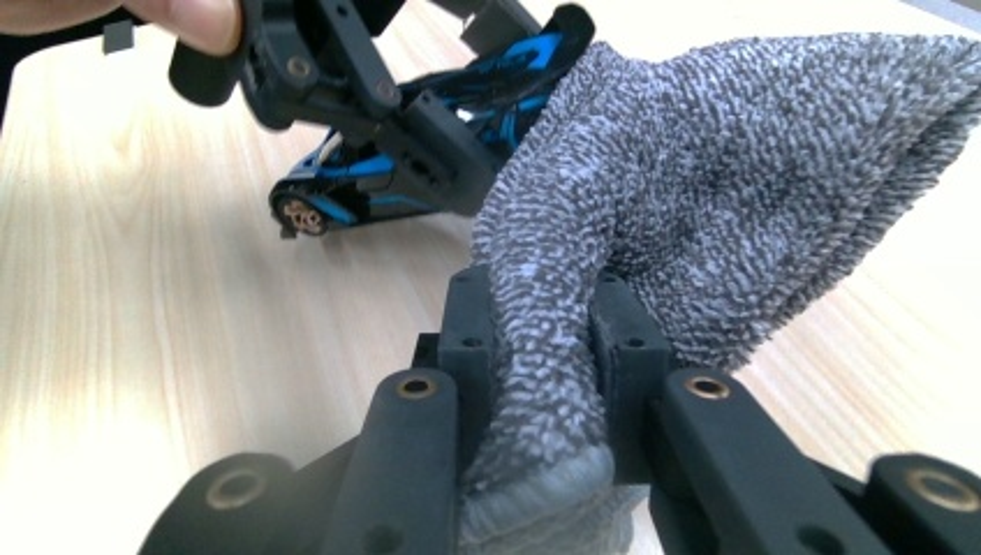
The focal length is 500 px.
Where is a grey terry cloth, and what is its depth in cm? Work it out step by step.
Pixel: (716, 169)
Edge pixels: (529, 134), (767, 336)
Apparent span = √((767 − 529)² + (336 − 134)²) = 312 px
Physical span ≈ 6.7 cm
Distance = focal length × physical span / apparent span = 500 × 6.7 / 312 = 10.7 cm
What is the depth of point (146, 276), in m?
0.239
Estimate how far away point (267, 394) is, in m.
0.198
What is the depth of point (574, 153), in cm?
10.3
